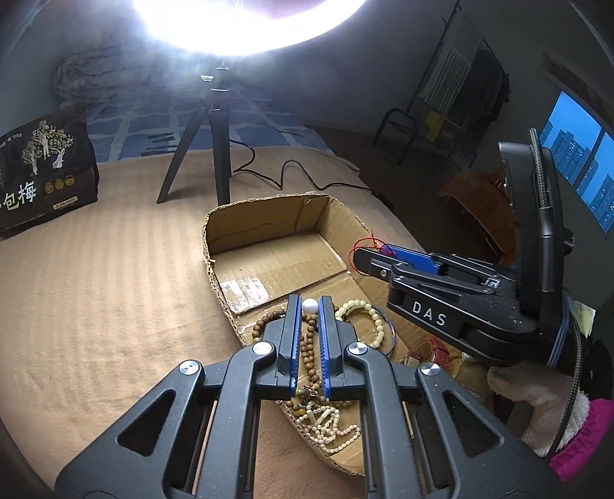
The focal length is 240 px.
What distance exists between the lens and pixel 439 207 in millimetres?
1369

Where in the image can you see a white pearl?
(309, 305)

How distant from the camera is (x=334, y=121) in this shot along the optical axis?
5.577ft

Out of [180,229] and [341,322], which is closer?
[341,322]

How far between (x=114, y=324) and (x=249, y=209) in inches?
7.42

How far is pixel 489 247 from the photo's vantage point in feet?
4.01

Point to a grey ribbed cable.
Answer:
[543,184]

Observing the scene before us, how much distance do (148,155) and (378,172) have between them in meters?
1.31

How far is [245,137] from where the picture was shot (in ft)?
1.68

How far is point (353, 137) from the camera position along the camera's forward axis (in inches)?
68.01

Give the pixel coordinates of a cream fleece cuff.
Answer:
(537, 407)

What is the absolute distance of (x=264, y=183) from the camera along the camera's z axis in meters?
0.38

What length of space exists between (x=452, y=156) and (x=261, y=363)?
325.1cm

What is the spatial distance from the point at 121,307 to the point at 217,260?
121mm

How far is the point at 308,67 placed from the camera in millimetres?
1278

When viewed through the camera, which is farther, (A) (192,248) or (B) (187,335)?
(A) (192,248)

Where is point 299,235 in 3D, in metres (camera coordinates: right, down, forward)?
(-0.011, -0.008, 0.311)

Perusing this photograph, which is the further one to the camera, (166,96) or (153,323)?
(166,96)

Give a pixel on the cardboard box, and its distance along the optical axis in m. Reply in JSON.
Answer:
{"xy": [265, 223], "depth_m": 0.270}

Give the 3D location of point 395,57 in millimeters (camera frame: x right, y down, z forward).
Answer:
(690, -1437, 1328)

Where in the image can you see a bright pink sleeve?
[580, 449]

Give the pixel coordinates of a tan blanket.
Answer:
[96,276]

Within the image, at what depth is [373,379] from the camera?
0.06 metres
